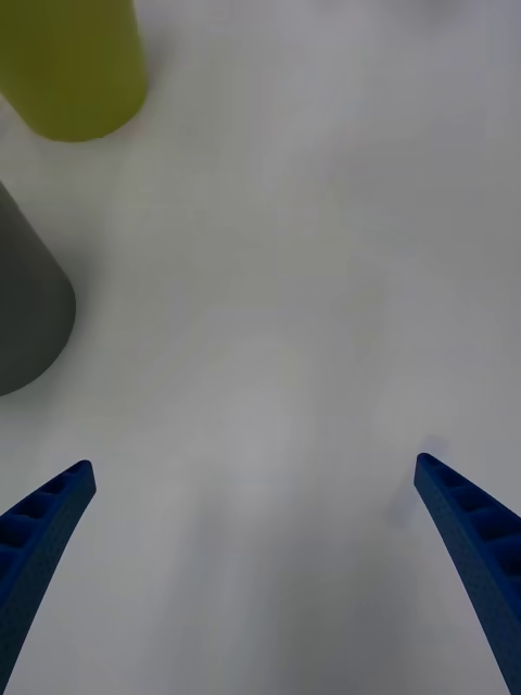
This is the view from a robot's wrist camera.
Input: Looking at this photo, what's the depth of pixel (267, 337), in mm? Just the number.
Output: 388
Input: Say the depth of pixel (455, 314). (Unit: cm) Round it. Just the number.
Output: 38
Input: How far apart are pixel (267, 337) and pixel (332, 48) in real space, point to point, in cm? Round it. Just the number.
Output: 37
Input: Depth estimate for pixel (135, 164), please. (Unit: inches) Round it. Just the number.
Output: 18
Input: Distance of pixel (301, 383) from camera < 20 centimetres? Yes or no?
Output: No
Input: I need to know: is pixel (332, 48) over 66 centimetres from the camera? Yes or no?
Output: No
